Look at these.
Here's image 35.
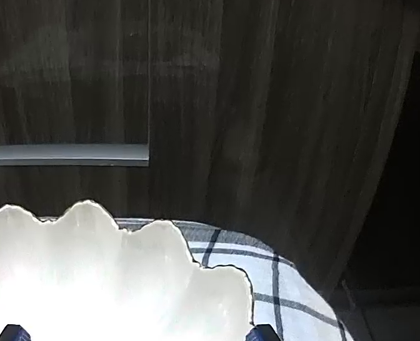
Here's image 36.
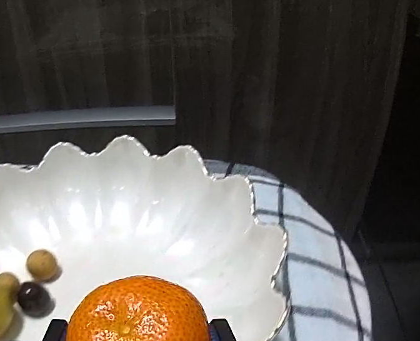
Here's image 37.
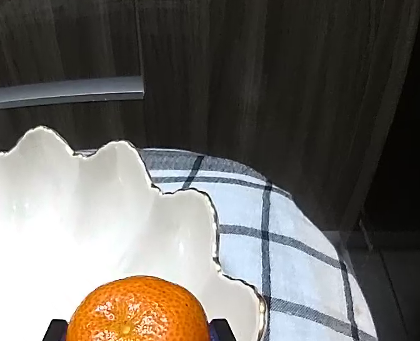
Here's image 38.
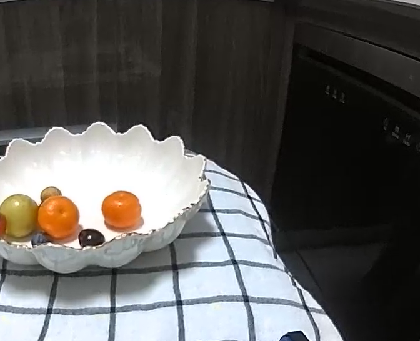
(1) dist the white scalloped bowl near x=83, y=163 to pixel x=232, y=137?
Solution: approx. 20.2 inches
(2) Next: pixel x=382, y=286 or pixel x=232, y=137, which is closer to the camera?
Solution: pixel x=382, y=286
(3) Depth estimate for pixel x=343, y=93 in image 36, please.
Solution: approx. 27.0 inches
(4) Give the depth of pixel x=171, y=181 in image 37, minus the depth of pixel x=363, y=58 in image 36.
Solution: -13.6 inches
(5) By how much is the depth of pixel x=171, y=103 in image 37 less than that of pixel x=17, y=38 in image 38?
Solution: 5.2 inches
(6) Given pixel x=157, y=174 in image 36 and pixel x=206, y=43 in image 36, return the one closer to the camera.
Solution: pixel x=157, y=174 in image 36
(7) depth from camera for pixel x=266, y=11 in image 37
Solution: approx. 20.0 inches
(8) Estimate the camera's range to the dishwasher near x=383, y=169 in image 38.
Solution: approx. 22.9 inches
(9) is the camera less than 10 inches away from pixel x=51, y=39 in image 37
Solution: nope
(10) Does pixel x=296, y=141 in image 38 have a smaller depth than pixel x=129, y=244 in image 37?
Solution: nope
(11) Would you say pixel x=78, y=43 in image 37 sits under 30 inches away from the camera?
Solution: yep
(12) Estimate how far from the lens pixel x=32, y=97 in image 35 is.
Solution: approx. 21.5 inches
